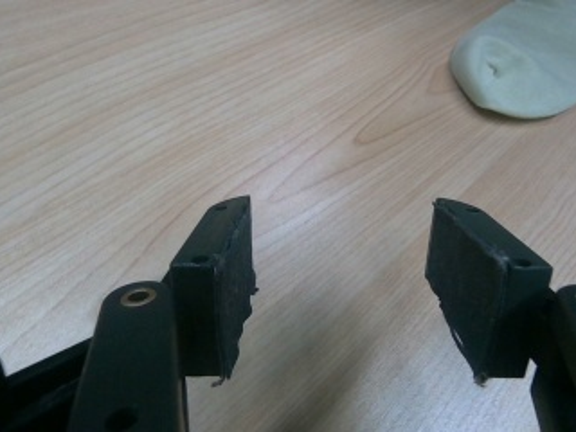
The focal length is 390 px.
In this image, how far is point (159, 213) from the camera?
138 millimetres

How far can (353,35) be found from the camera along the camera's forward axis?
0.717 feet

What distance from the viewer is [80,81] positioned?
0.17 m

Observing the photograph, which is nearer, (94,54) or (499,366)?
(499,366)

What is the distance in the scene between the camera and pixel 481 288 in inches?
2.98

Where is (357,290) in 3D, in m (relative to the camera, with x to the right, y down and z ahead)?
(0.023, 0.025, 0.128)

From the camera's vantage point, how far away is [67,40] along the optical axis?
188mm

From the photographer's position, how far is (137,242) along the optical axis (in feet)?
0.43

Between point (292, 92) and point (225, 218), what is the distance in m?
0.11

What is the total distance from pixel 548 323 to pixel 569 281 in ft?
0.30

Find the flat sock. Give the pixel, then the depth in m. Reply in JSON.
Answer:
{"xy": [546, 54], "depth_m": 0.226}

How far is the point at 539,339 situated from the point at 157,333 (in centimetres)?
6.7

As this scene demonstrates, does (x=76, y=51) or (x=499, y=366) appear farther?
(x=76, y=51)

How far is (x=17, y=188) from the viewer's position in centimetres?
13.8

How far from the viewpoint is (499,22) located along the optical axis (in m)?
0.25

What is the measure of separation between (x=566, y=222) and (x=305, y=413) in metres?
0.13

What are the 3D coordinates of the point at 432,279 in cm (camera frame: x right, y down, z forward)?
(3.7, 1.6, 9.8)

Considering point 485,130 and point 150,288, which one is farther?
point 485,130
